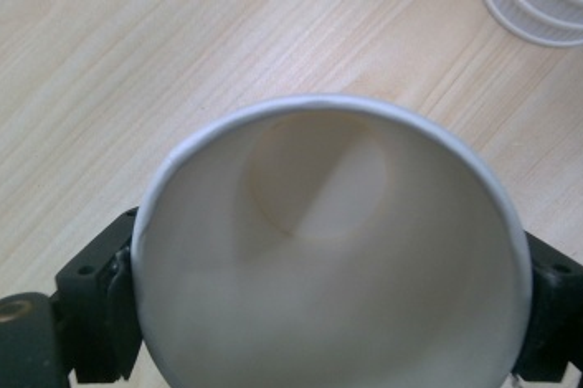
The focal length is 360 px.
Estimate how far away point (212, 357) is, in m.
0.090
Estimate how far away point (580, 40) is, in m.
0.174
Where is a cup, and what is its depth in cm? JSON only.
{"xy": [334, 273], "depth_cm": 12.9}
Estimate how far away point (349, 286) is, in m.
0.120
